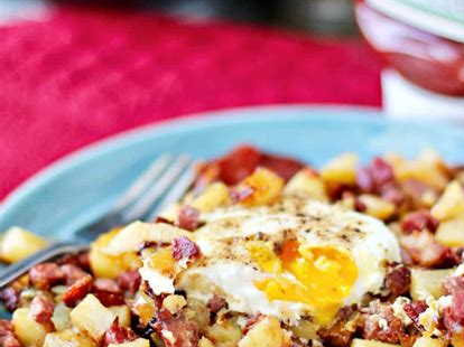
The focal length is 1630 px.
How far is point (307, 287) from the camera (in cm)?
60.1
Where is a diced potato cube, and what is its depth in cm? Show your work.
Location: (142, 236)
Endpoints: (108, 244), (188, 232)
Size in pixels = √((188 − 108)² + (244 − 232)²) = 81 px
Real size ≈ 3.1 cm
Distance = focal length × real size ÷ size in pixels = 1630 × 3.1 ÷ 81 = 62.4 cm
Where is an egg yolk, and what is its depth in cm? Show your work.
Location: (307, 277)
Endpoints: (253, 259), (351, 288)
Size in pixels = √((351 − 253)² + (288 − 259)²) = 102 px
Real size ≈ 3.8 cm
Distance = focal length × real size ÷ size in pixels = 1630 × 3.8 ÷ 102 = 60.7 cm
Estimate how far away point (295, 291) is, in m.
0.599
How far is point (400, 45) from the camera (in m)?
0.761
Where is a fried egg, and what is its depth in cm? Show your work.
Location: (282, 259)
Endpoints: (141, 270), (399, 252)
Size in pixels = √((399 − 141)² + (270 − 252)²) = 259 px
Real size ≈ 9.7 cm
Distance = focal length × real size ÷ size in pixels = 1630 × 9.7 ÷ 259 = 61.0 cm
